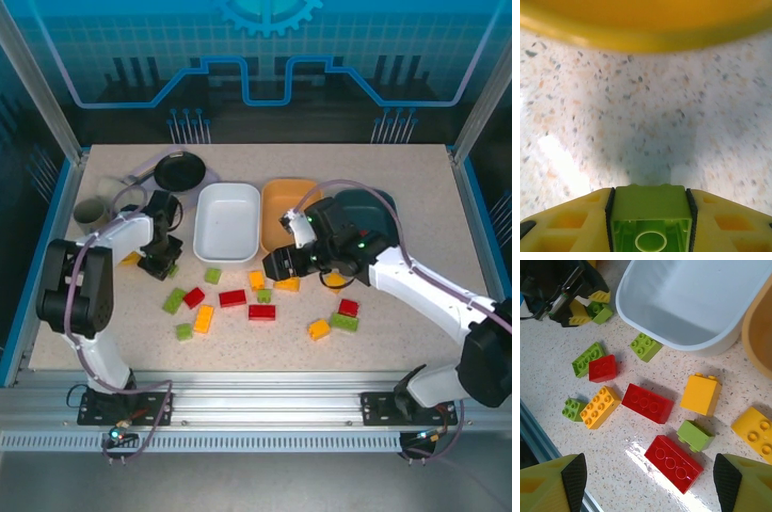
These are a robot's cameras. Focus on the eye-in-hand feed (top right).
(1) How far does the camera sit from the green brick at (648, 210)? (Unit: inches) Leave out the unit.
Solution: 3.0
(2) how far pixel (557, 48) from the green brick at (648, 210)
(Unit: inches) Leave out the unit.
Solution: 3.0
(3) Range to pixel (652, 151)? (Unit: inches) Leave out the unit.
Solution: 4.1
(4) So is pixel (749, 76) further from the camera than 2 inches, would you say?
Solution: Yes
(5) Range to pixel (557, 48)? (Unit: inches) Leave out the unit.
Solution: 3.4
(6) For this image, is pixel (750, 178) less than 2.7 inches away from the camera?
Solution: No
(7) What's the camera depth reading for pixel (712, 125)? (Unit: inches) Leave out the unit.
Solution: 4.0
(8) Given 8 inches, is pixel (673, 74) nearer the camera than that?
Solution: Yes
